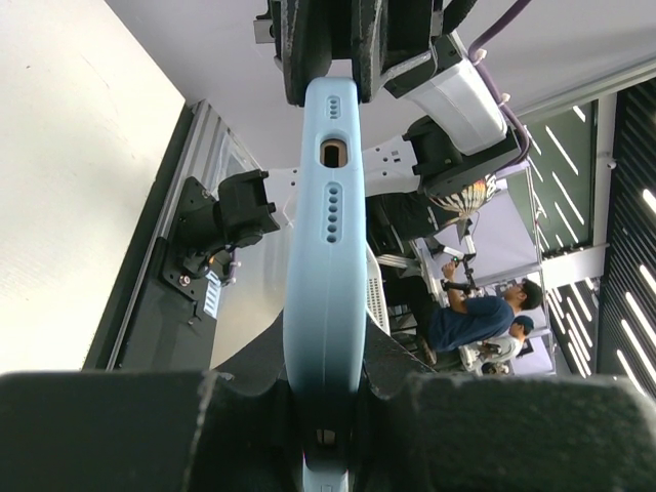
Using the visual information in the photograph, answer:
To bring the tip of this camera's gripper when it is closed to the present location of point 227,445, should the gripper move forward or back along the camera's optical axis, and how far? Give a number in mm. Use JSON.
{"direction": "back", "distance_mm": 113}

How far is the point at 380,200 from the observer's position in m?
2.065

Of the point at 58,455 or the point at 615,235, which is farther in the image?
the point at 615,235

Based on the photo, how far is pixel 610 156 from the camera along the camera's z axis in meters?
4.135

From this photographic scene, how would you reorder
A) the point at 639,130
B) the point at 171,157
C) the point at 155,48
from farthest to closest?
the point at 639,130, the point at 155,48, the point at 171,157

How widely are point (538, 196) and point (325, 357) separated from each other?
5108 mm

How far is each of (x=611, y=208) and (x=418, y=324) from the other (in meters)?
2.843

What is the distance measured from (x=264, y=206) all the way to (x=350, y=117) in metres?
0.419

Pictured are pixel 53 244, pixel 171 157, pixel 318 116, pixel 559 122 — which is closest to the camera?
pixel 318 116

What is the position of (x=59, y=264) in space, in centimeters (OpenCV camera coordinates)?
(-26.2, 1.2, 38.6)

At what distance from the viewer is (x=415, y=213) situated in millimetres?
1998

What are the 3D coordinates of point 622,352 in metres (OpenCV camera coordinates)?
(3.215, 1.095, 4.376)

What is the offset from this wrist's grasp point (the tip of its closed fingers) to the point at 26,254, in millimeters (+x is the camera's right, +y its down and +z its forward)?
(-272, -15, 209)

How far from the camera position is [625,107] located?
145.98 inches

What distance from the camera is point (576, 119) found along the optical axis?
413.1 centimetres

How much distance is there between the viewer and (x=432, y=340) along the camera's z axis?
3013 mm

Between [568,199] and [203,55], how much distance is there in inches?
189.63

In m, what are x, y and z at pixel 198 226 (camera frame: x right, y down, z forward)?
(-0.181, -0.036, 0.551)

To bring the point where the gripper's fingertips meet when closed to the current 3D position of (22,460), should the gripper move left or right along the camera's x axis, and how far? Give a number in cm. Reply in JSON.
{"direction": "left", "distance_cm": 2.2}

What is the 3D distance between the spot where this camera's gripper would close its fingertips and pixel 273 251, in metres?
0.680

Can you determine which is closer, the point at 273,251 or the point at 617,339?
the point at 273,251

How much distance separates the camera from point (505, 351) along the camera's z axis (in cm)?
416.0

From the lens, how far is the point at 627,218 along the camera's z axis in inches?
161.25

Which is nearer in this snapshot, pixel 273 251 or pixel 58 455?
pixel 58 455

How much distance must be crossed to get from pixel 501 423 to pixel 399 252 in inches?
82.52

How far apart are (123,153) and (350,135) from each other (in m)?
0.513

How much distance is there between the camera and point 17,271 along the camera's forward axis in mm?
347
